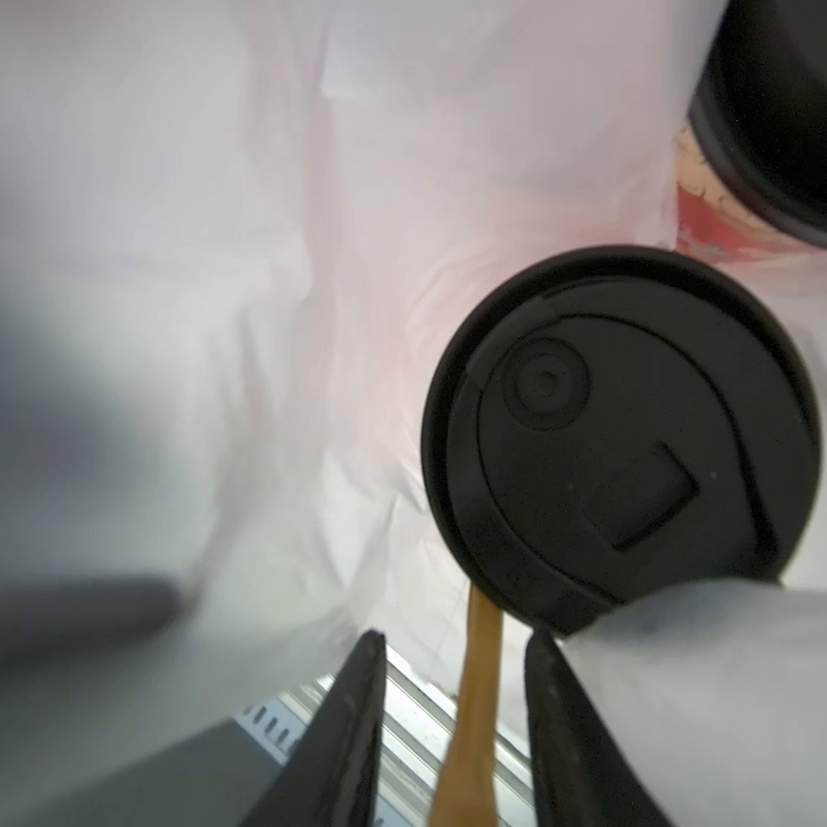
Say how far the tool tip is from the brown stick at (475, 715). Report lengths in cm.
Approximately 1.2 cm
